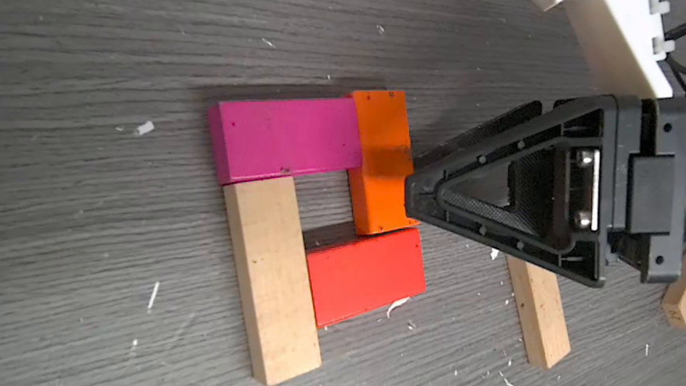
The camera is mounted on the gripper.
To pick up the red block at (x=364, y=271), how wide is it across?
Around 32 millimetres
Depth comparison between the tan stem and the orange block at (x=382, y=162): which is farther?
The orange block
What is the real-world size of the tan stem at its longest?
Around 74 millimetres
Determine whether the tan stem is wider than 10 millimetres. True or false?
True
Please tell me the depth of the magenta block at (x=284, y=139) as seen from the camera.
Around 209 millimetres
